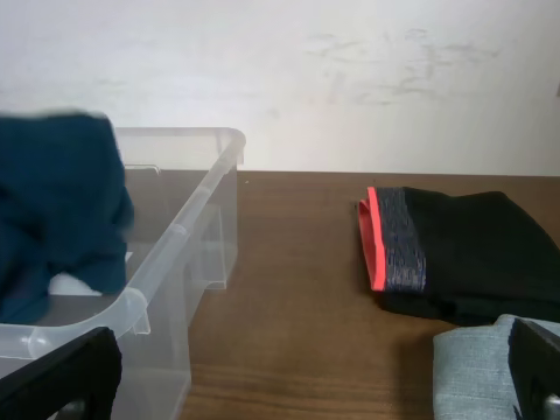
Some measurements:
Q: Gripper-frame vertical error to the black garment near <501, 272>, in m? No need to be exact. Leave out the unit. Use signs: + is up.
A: -0.13
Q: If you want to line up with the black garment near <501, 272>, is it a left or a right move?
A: right
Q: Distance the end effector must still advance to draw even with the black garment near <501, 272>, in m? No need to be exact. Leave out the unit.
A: 0.23
